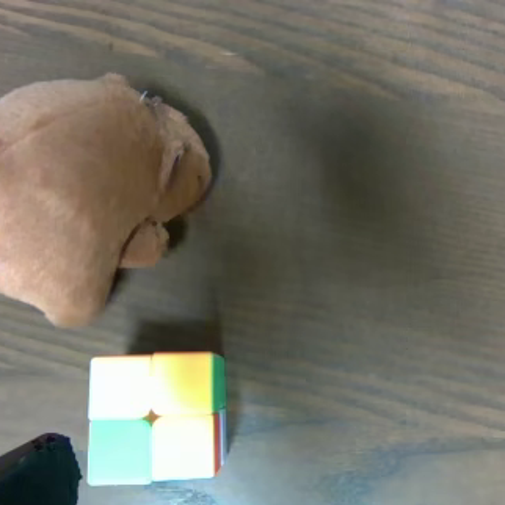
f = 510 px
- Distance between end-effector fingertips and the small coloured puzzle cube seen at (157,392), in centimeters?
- Around 12.3 cm, I'd say.
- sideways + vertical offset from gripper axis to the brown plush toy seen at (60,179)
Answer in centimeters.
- The alignment correction needed for the brown plush toy seen at (60,179) in the gripper's own frame is 9.1 cm left and 2.5 cm up.
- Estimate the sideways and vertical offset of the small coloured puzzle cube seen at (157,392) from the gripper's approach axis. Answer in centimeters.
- It's 6.0 cm left and 5.6 cm down in the gripper's frame.
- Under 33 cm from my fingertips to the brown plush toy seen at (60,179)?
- Yes
